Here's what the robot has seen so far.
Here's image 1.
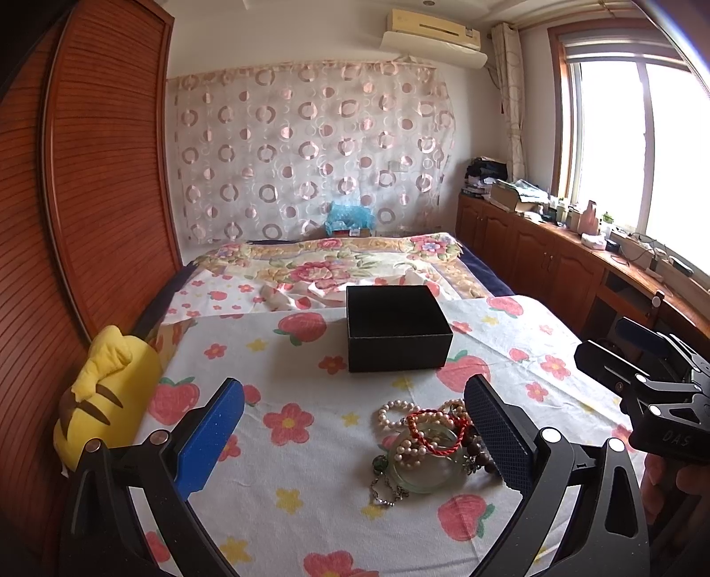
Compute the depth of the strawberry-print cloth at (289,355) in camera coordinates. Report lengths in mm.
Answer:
About 361 mm
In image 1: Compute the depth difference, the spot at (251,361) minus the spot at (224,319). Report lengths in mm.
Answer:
About -81 mm
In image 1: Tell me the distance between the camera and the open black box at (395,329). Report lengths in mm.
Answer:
About 410 mm
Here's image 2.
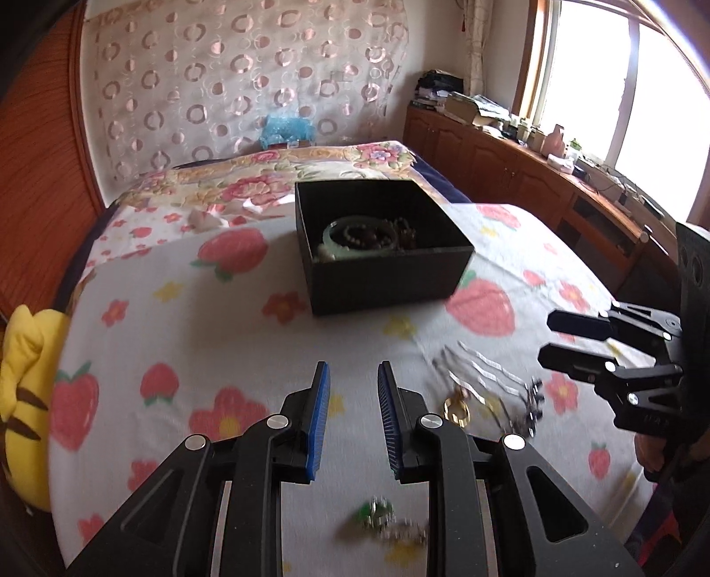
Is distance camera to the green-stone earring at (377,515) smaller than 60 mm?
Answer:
No
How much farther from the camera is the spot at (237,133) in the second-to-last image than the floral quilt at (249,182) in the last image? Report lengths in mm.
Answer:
662 mm
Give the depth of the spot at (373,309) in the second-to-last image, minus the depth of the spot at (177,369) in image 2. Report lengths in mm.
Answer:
259 mm
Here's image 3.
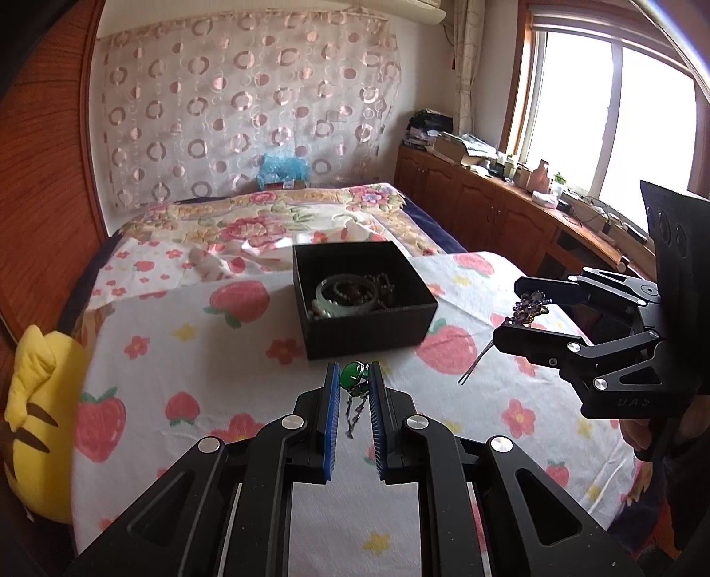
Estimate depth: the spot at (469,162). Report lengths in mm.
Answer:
About 1511 mm
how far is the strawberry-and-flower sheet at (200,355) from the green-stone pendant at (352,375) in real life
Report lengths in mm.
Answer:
About 193 mm
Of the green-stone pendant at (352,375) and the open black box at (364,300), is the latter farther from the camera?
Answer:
Yes
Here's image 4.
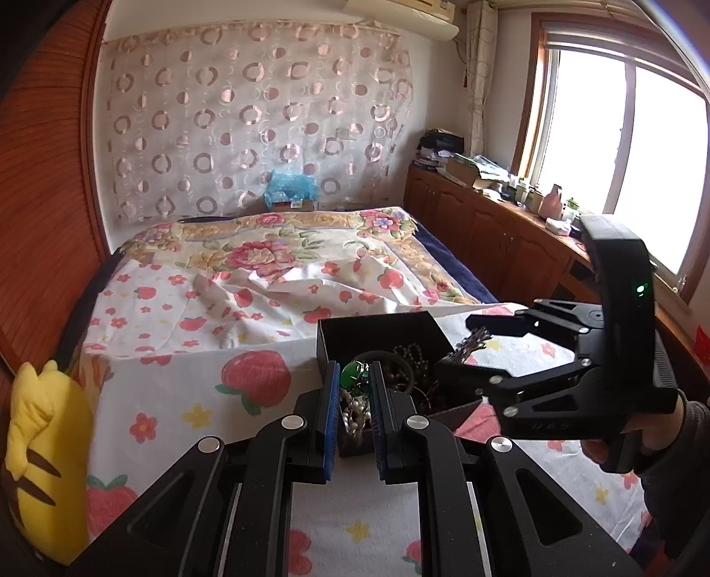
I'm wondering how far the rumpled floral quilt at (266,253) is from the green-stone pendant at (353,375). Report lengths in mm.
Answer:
About 986 mm
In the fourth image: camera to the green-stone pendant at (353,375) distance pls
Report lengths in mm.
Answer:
About 126 mm
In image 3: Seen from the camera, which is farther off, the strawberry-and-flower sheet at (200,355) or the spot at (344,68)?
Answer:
The spot at (344,68)
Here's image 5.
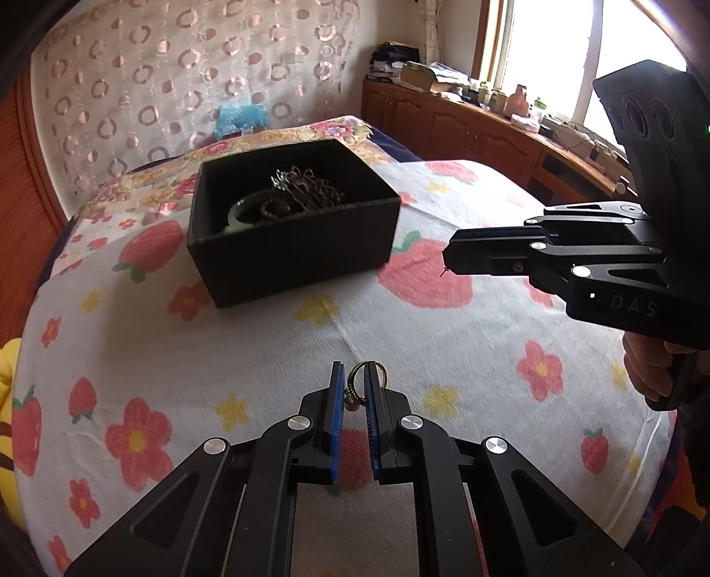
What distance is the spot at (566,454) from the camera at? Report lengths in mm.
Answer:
About 112 mm
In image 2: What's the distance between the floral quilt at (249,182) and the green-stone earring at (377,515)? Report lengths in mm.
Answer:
About 1129 mm
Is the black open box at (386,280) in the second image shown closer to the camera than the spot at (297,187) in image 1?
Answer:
Yes
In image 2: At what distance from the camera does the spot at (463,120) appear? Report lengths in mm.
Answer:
About 1376 mm
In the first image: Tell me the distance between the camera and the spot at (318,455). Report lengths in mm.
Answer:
About 235 mm
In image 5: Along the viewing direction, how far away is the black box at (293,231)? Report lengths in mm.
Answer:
About 143 mm
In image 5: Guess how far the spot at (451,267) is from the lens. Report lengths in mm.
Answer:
About 132 mm
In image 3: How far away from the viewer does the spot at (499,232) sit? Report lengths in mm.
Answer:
About 1375 mm
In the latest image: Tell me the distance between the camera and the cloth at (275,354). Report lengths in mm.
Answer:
About 149 mm
